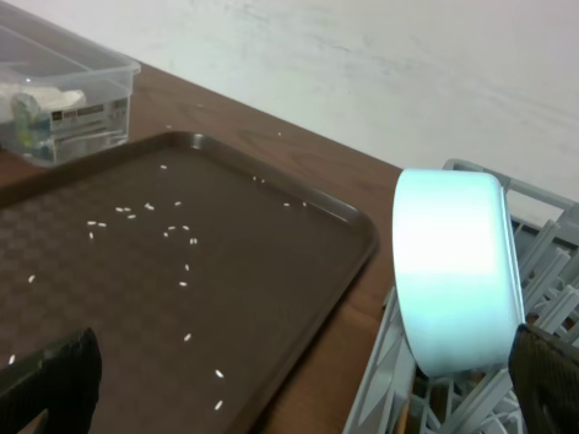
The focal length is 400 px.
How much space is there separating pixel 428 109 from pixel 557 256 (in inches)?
10.32

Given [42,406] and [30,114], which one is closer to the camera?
[42,406]

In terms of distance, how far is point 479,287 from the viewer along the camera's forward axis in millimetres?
170

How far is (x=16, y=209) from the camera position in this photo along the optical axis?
35.7cm

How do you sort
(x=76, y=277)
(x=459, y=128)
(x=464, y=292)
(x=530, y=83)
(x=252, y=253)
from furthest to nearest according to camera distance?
(x=459, y=128)
(x=530, y=83)
(x=252, y=253)
(x=76, y=277)
(x=464, y=292)

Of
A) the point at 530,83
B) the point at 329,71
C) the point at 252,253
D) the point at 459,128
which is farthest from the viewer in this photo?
the point at 329,71

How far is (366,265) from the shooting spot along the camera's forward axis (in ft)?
1.306

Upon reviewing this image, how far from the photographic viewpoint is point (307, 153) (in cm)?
58.3

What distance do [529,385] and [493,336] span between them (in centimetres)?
1.2

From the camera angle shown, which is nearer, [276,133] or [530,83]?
[530,83]

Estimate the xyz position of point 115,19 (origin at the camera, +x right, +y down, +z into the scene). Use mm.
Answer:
(-321, -368, 747)

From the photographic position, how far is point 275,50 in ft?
2.066

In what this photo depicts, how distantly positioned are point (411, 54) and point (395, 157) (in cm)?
15.0

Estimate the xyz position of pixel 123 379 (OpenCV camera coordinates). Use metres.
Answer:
(-0.103, 0.101, 0.252)

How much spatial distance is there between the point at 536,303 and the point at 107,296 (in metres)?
0.385

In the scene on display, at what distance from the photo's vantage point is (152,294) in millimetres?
310

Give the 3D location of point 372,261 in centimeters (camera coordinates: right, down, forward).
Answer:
(8.5, 4.6, 40.6)

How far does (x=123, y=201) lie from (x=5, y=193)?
0.314ft

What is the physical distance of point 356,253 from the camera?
40.9 centimetres

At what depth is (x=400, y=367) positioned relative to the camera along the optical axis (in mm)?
182

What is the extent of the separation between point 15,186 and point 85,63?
0.652 ft

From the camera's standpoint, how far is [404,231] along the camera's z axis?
0.181 m

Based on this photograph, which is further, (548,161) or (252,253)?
(548,161)
